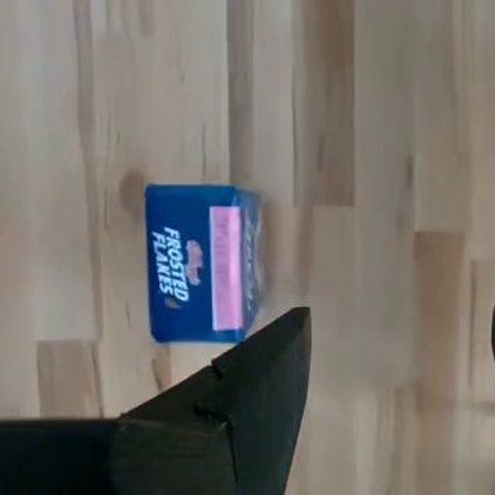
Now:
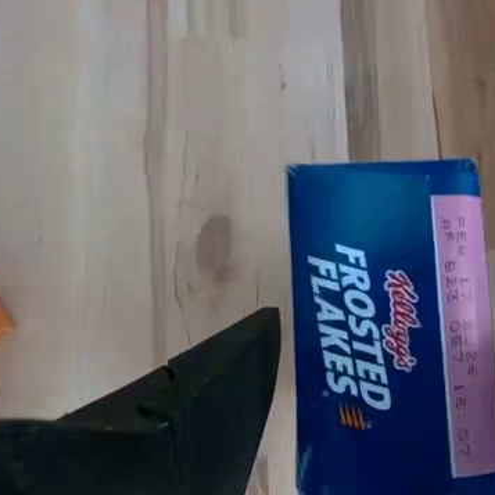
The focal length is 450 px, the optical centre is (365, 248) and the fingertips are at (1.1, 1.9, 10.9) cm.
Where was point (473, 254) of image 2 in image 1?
[230, 234]
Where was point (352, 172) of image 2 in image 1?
[178, 191]
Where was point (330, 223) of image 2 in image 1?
[163, 217]
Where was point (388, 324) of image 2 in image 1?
[187, 264]
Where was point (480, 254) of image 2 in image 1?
[235, 234]
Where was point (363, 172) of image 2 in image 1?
[184, 191]
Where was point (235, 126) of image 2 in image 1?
[146, 106]
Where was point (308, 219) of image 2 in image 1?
[152, 215]
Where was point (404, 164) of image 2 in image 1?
[201, 189]
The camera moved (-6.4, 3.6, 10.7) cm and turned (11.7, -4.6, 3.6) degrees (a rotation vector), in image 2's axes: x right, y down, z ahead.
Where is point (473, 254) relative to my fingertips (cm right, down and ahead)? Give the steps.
In image 1: (230, 234)
Lens distortion: small
Corrected for the turn = (230, 234) rotated by (-11.7, 4.6, -3.6) degrees = (269, 333)
Shift in x = 269 − 473 = -204 px
Pixels from centre = 269 − 365 = -96 px
Depth = (focal length × move right − pixels from centre × move ahead) / shift = (450 × (-6.4) − (-96) × 10.7) / (-204) = (-2880 − (-1027.2)) / (-204) = -1852.8 / (-204) = 9.1 cm
Right of the camera = (x − centre x) × depth / focal length = (473 − 365) × 9.1 / 450 = 2.2 cm
Down from the camera = (y − centre y) × depth / focal length = (254 − 248) × 9.1 / 450 = 0.1 cm
From the fingertips = (right, down, depth) − fingertips = (2.2, 0.1, 9.1) − (1.1, 1.9, 10.9) = (1.1, -1.8, -1.8) cm
Between the fingers? no
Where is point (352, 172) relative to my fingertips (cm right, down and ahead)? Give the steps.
In image 1: (178, 191)
Lens distortion: small
Corrected for the turn = (178, 191) rotated by (-11.7, 4.6, -3.6) degrees = (219, 294)
Shift in x = 219 − 352 = -133 px
Pixels from centre = 219 − 365 = -146 px
Depth = (focal length × move right − pixels from centre × move ahead) / shift = (450 × (-6.4) − (-146) × 10.7) / (-133) = (-2880 − (-1562.2)) / (-133) = -1317.8 / (-133) = 9.9 cm
Right of the camera = (x − centre x) × depth / focal length = (352 − 365) × 9.9 / 450 = -0.3 cm
Down from the camera = (y − centre y) × depth / focal length = (172 − 248) × 9.9 / 450 = -1.7 cm
From the fingertips = (right, down, depth) − fingertips = (-0.3, -1.7, 9.9) − (1.1, 1.9, 10.9) = (-1.4, -3.6, -1.0) cm
Between the fingers? no
